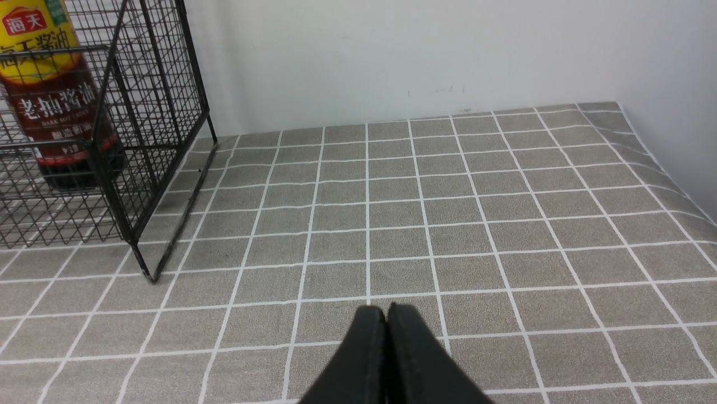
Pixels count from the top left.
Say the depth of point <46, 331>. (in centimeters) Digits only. 36
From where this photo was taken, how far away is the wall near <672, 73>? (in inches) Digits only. 23
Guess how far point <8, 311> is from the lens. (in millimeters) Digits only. 377
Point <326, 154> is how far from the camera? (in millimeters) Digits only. 542
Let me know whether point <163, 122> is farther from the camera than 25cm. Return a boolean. true
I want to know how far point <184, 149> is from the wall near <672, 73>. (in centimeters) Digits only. 53
